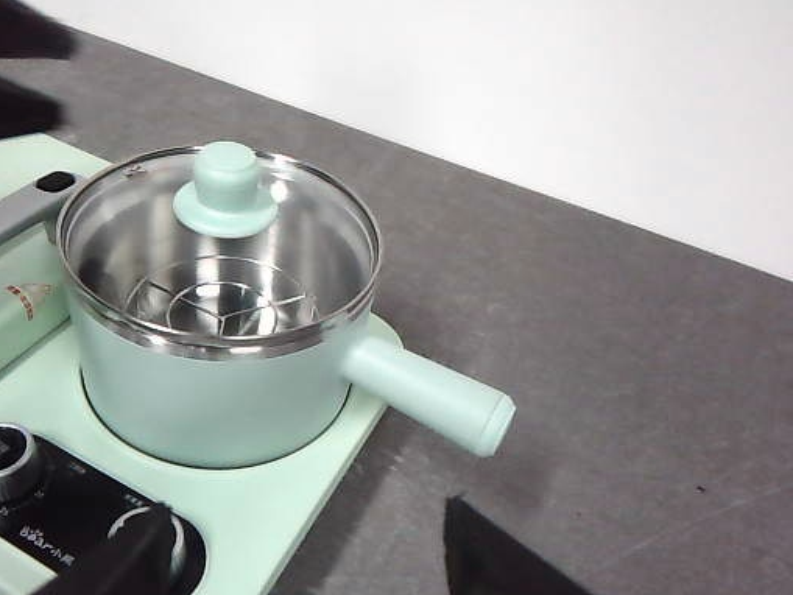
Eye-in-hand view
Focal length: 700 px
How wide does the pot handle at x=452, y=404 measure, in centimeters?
2.7 cm
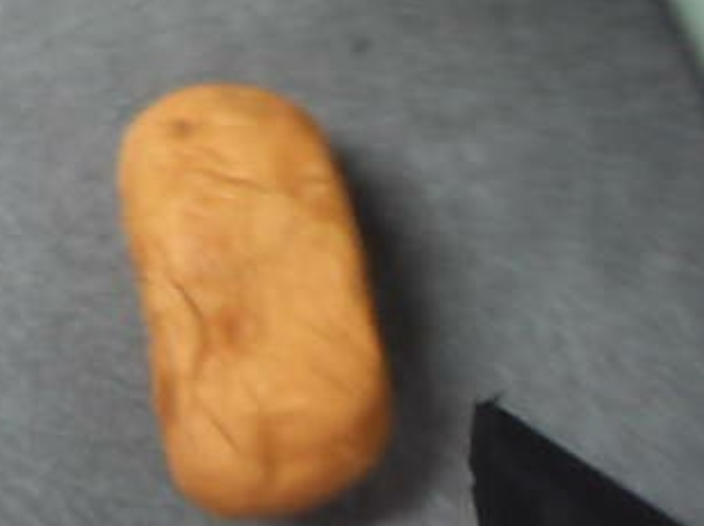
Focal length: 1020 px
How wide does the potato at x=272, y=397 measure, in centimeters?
4.3 cm
